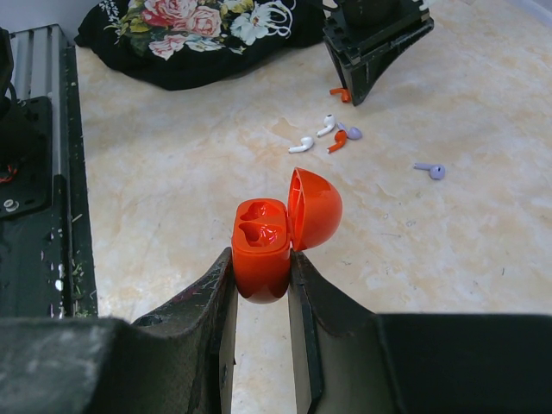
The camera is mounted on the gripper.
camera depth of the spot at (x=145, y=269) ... 32.8 cm
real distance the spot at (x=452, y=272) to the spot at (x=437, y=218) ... 5.9 cm
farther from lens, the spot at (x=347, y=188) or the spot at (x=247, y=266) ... the spot at (x=347, y=188)
